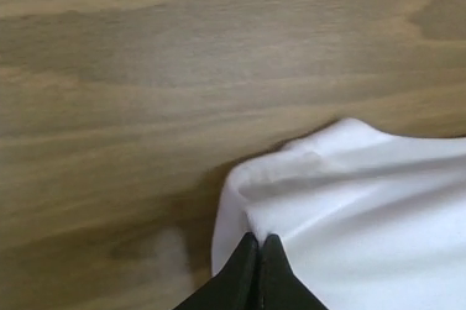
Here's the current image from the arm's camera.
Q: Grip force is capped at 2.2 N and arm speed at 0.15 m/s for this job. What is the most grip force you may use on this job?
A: I may use at most 2.2 N of grip force.
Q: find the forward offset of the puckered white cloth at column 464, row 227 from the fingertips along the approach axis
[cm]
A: 3.7cm
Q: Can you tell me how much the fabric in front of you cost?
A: No, I can't tell its price.
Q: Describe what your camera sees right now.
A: My dark gripper fingers are at the edge of a piece of white fabric that lies on a brown wood-grain surface.
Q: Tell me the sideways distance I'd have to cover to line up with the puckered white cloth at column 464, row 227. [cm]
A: right by 8.5cm
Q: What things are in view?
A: I can see a white cloth, a brown wooden surface and the dark tips of my gripper.
